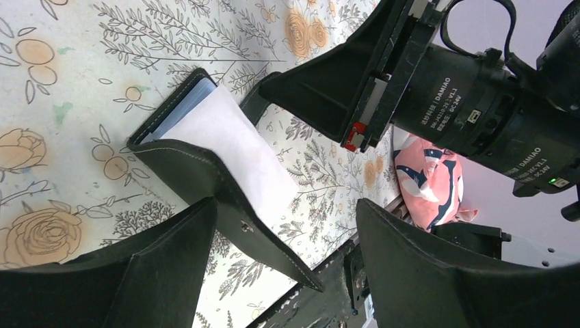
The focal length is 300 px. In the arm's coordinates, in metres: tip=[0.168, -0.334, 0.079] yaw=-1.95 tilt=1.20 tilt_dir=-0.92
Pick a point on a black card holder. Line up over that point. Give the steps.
Black card holder: at (186, 165)
Going straight down, the gripper lands at: (198, 198)
Gap right in the picture ≈ -0.043 m
Gap up in the picture ≈ 0.018 m
Picture right, in the arm's axes = (cos(yaw), sin(yaw)) = (cos(-1.95), sin(-1.95)) = (-0.370, -0.929)
Picture up, in the arm's axes = (-sin(yaw), cos(yaw)) = (0.929, -0.370)
Move = gap right * picture right + gap up * picture up = -0.043 * (-0.370, -0.929) + 0.018 * (0.929, -0.370) = (0.033, 0.033) m
Goal = tip + move = (0.168, -0.334) + (0.033, 0.033) = (0.201, -0.301) m
Length of the move = sqrt(0.033^2 + 0.033^2) = 0.047 m
Lined up already (within 0.02 m)? 0.047 >= 0.02, so no
